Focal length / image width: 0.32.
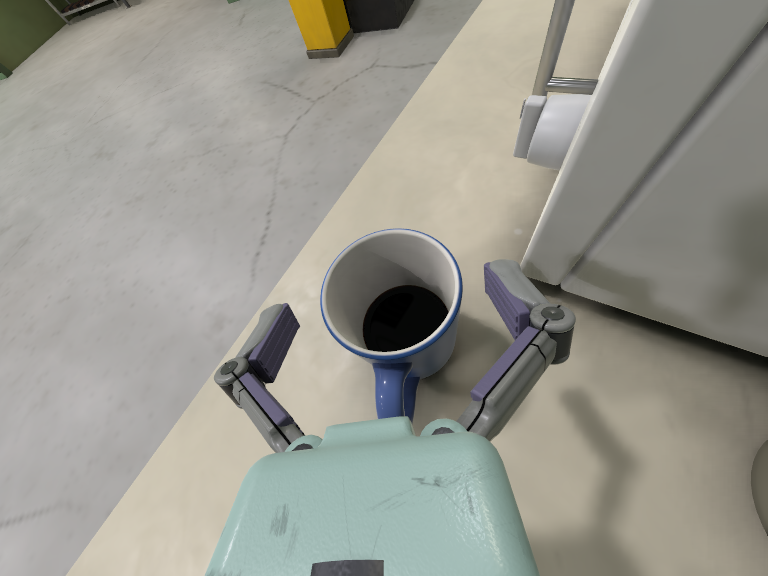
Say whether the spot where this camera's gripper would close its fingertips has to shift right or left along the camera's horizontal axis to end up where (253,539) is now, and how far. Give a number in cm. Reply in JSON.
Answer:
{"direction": "left", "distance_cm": 2.3}

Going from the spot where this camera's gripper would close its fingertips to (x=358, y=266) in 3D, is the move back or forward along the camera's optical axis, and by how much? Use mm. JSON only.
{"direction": "forward", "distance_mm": 52}

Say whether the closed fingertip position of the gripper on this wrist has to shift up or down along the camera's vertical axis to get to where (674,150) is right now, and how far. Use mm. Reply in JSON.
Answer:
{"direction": "up", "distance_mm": 56}

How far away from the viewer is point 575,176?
0.129m

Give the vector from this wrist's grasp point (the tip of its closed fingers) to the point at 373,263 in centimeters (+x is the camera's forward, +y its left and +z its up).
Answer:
(5.9, 0.8, 2.1)

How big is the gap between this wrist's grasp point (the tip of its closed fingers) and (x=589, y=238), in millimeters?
125

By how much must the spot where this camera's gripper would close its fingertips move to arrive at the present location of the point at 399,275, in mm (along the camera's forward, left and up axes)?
(81, -12, 13)

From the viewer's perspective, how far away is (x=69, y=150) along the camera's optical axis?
2.718 meters

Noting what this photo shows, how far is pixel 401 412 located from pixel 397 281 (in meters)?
0.108

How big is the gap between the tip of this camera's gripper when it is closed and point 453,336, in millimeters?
63

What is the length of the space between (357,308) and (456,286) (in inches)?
3.45

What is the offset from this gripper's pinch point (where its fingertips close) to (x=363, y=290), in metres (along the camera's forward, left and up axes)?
(0.074, 0.016, 0.002)

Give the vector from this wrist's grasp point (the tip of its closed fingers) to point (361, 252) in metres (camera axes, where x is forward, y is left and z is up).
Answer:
(0.044, 0.015, 0.026)

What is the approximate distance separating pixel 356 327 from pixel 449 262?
0.290 ft

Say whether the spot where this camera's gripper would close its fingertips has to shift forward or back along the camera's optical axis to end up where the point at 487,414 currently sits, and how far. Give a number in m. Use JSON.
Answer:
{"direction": "back", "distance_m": 0.063}

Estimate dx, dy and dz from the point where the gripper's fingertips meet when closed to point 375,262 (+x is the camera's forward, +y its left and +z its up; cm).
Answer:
(5.9, 0.6, 2.1)

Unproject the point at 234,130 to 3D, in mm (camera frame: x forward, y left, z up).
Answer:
(2188, 1209, 1273)

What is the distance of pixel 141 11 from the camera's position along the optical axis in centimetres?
457.6

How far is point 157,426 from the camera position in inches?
47.45

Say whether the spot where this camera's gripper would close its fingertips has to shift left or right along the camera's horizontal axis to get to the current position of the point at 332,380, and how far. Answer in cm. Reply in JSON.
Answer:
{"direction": "left", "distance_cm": 4.4}
